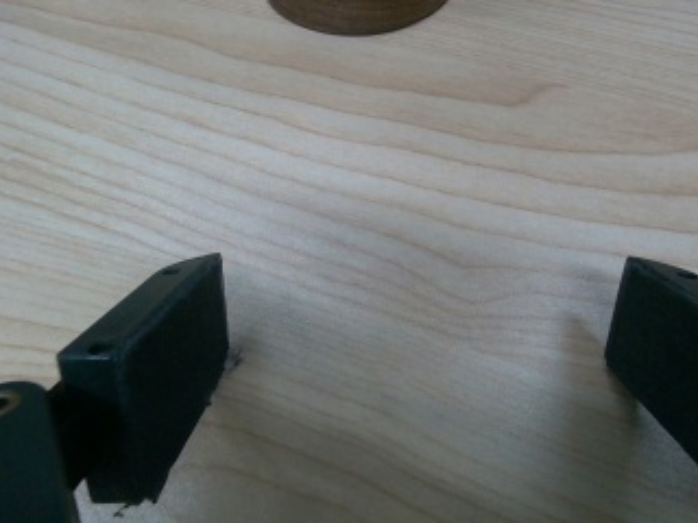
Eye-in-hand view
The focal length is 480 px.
Distance of the spot at (99, 484) from the lens?
63 millimeters

How far back from the lens is the spot at (5, 327)?
107 millimeters

What's the camera's distance to the spot at (227, 347)?
101 millimeters

How far apart, point to point, are the spot at (99, 484) and the spot at (227, 347)?
40 millimeters

Quick check: how far is the spot at (55, 57) from the spot at (542, 412)?
168 millimeters

